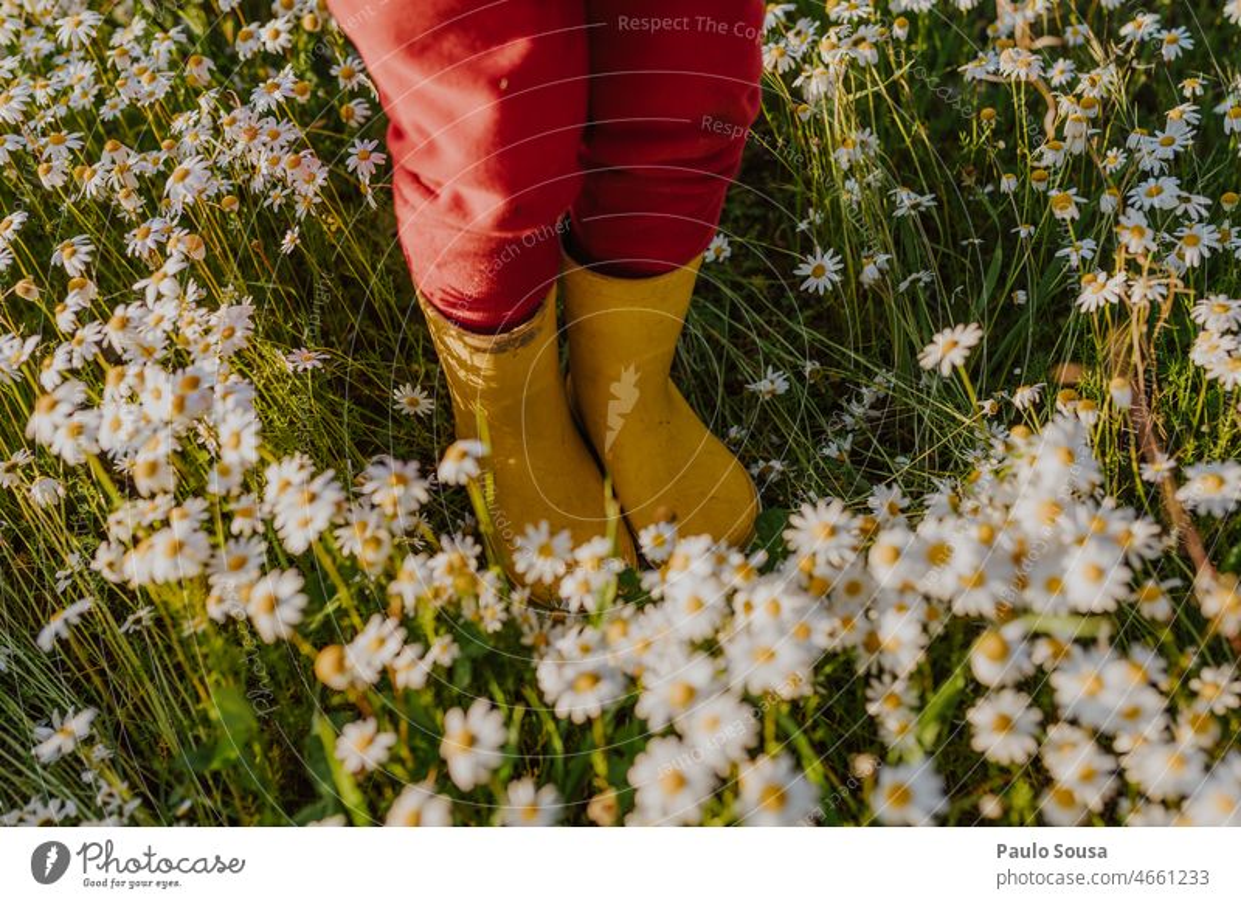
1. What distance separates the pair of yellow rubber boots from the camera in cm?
84.5
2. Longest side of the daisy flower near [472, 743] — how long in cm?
3.5
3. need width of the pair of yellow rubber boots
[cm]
16.8
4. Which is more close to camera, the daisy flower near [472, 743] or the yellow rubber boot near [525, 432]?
daisy flower
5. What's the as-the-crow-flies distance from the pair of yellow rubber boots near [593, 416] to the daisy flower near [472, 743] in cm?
25.1
